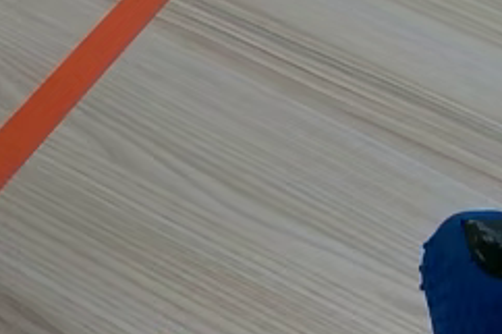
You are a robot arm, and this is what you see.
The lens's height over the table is 29.0cm.
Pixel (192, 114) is 0.0cm above the table.
